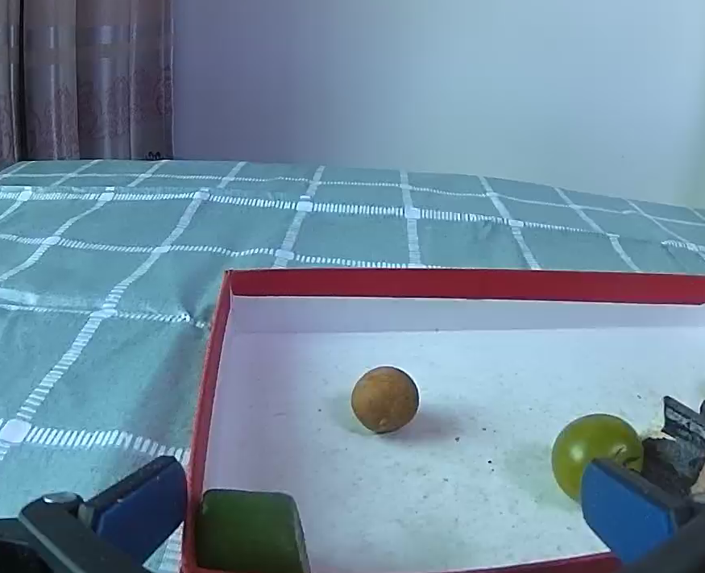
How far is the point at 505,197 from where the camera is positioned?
59.2 centimetres

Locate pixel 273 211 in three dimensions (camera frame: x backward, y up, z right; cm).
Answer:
(-49.2, 6.2, -6.5)

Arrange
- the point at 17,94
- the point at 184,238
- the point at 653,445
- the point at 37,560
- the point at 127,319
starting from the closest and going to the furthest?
the point at 37,560
the point at 653,445
the point at 127,319
the point at 184,238
the point at 17,94

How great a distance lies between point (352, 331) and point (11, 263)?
24.9 cm

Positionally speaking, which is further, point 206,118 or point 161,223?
point 206,118

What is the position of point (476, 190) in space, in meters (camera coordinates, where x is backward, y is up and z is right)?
(-0.612, 0.101, 0.128)

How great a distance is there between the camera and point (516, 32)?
3.424ft

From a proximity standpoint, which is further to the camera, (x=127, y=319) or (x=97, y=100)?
(x=97, y=100)

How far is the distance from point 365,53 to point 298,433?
41.37 inches

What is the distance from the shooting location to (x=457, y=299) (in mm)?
320

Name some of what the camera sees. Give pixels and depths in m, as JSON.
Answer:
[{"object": "brown round fruit", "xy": [384, 400], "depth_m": 0.231}, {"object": "green tomato", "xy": [589, 440], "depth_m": 0.199}, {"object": "dark green block", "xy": [251, 529], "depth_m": 0.150}]

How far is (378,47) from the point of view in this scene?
113.3cm

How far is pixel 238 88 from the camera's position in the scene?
1.25 meters

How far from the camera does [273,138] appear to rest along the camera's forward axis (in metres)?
1.26

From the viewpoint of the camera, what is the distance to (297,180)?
596 millimetres

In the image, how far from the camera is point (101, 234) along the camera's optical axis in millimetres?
426

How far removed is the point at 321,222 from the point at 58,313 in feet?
0.74

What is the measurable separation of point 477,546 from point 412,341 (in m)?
0.14
